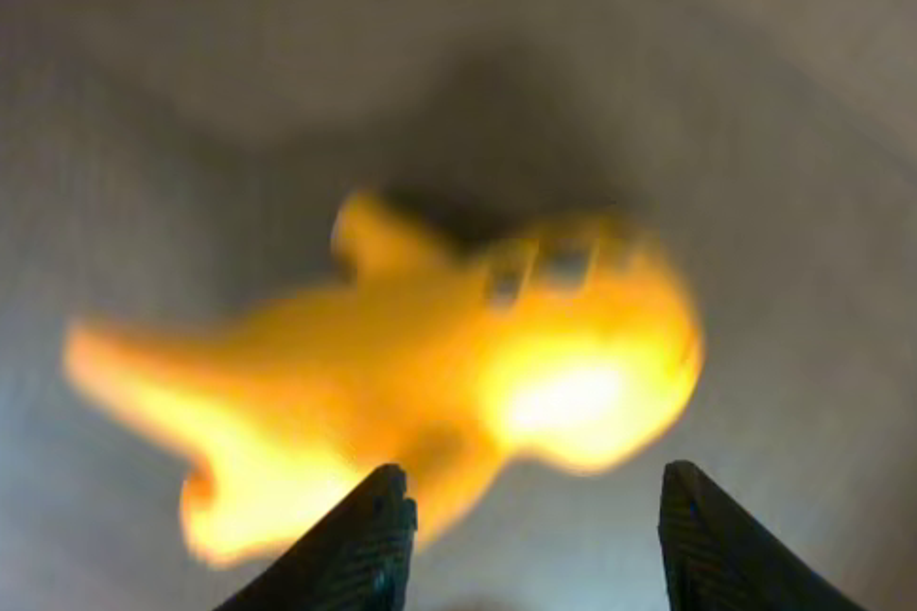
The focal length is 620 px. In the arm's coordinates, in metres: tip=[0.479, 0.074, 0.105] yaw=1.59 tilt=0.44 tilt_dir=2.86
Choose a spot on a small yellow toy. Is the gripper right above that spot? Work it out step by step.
Small yellow toy: at (466, 362)
Going straight down, the gripper lands at: (502, 399)
Gap right in the picture ≈ -0.010 m
Gap up in the picture ≈ 0.009 m
Picture right, in the arm's axes = (cos(yaw), sin(yaw)) = (cos(1.59), sin(1.59)) = (-0.019, 1.000)
Picture up, in the arm's axes = (-sin(yaw), cos(yaw)) = (-1.000, -0.019)
Move = gap right × picture right + gap up × picture up = -0.010 × (-0.019, 1.000) + 0.009 × (-1.000, -0.019) = (-0.009, -0.010) m
New position = tip + move = (0.479, 0.074) + (-0.009, -0.010) = (0.470, 0.064) m
Distance to move = √((-0.009)² + (-0.010)²) = 0.013 m
Lined up (within 0.02 m)? 0.013 < 0.02, so yes
